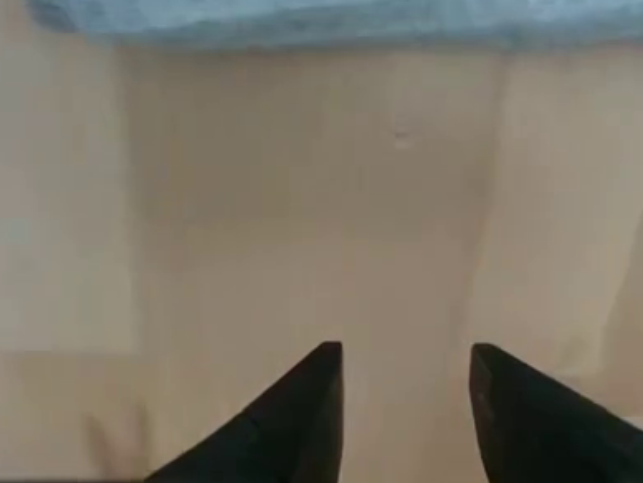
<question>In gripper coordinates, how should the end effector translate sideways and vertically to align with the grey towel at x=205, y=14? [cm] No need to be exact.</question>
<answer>left 5 centimetres / up 7 centimetres</answer>
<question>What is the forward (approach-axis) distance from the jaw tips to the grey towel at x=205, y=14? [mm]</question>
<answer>40 millimetres</answer>
